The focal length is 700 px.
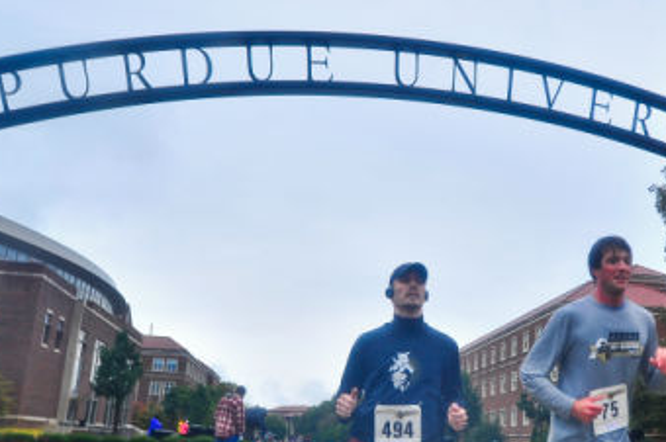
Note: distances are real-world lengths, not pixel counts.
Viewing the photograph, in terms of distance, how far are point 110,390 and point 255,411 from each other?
3568cm

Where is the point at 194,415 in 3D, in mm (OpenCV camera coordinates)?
(-7913, 11724, 43803)

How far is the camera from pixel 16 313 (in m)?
38.8

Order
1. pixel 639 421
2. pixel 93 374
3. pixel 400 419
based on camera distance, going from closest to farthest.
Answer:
pixel 400 419, pixel 639 421, pixel 93 374

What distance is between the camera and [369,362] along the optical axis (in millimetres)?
3584

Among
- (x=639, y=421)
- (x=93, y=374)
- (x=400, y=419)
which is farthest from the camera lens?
(x=93, y=374)

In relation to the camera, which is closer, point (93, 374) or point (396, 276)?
point (396, 276)

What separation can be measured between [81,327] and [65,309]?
368 cm

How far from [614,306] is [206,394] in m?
42.7

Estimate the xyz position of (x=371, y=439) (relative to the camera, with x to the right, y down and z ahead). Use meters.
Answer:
(0.20, 1.04, 3.33)

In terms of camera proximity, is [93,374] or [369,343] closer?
[369,343]

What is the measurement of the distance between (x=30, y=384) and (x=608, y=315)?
3988cm

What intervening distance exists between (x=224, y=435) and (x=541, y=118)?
781 centimetres

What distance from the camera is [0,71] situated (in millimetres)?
10946

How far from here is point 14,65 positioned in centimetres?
1104

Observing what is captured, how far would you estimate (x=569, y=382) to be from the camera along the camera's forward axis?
135 inches

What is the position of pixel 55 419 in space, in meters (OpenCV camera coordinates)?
(-15.15, 11.26, 42.48)

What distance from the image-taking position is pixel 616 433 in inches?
126

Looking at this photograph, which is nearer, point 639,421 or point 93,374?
point 639,421

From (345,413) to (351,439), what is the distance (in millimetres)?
130

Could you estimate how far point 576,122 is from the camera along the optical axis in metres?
11.6

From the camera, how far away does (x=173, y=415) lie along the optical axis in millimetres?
50387

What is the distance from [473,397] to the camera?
53027mm
